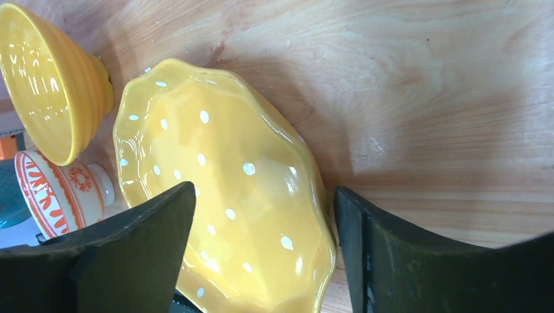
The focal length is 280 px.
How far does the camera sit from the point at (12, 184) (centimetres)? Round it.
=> Around 35 cm
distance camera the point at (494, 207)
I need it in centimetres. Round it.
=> Around 11 cm
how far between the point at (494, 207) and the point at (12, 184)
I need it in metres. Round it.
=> Around 0.48 m
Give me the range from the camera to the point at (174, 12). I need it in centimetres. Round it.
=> Around 18 cm
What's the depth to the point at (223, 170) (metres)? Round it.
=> Around 0.18 m
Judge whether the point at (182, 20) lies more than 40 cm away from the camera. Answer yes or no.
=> No
